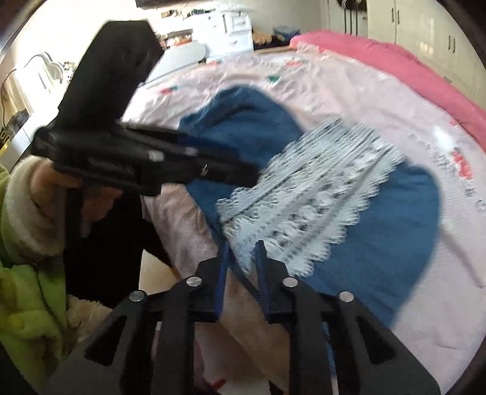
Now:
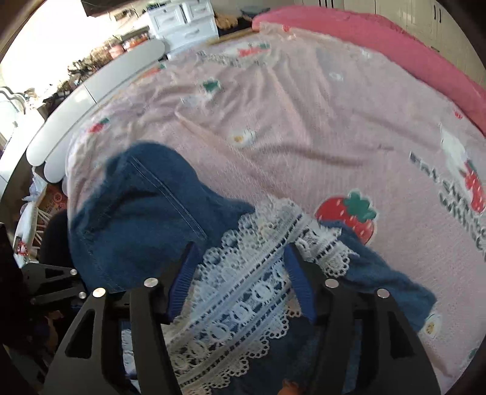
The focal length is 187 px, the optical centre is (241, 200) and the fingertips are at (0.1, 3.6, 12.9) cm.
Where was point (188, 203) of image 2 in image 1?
[285, 120]
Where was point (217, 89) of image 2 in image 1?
[278, 81]
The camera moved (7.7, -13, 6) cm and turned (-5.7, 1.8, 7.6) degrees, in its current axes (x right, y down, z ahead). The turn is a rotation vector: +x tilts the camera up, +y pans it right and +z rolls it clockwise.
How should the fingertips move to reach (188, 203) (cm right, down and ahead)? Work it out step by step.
In image 1: (285, 120)
Lens distortion: too large to triangulate
Estimated depth ≈ 14.5 cm
Right of the camera = (x - centre x) · depth / focal length = (188 - 241) · 14.5 / 187 = -4.1 cm
Down from the camera = (y - centre y) · depth / focal length = (203 - 200) · 14.5 / 187 = 0.2 cm
From the fingertips = (right, down, depth) - fingertips = (-4.1, 0.2, 14.5) - (0.1, 3.6, 12.9) = (-4.2, -3.4, 1.6) cm
Would the fingertips close on that exact spot? no
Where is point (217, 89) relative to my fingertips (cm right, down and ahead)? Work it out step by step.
In image 1: (278, 81)
Lens distortion: too large to triangulate
Estimated depth ≈ 27.2 cm
Right of the camera ≈ -4.0 cm
Down from the camera ≈ -18.6 cm
From the fingertips = (right, down, depth) - fingertips = (-4.0, -18.6, 27.2) - (0.1, 3.6, 12.9) = (-4.1, -22.2, 14.3) cm
Would the fingertips close on that exact spot? no
